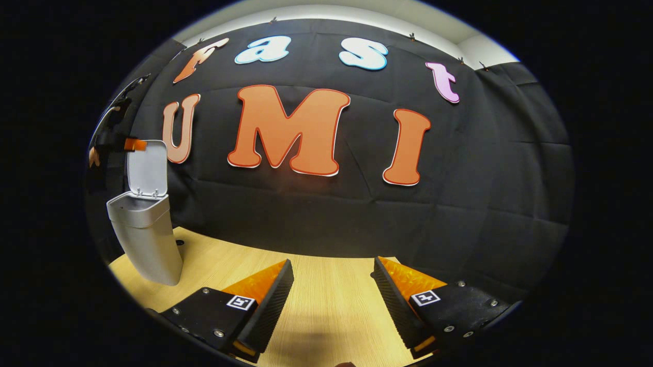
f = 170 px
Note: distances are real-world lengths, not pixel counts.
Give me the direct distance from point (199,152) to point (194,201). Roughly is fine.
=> Around 23 centimetres
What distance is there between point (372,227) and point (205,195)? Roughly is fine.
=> Around 65 centimetres
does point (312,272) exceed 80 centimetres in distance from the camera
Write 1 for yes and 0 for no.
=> 0
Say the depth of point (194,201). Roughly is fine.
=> Around 51 centimetres
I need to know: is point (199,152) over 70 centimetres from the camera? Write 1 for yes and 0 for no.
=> 0
